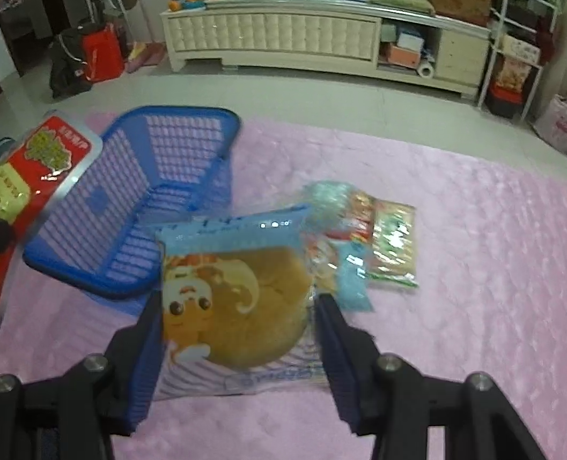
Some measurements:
line length the basket at (154, 199) to point (143, 444)	33.3 cm
distance between the blue pastry packet at (240, 306) and point (244, 329)	0.7 cm
the basket at (154, 199) distance from viewpoint	45.1 cm
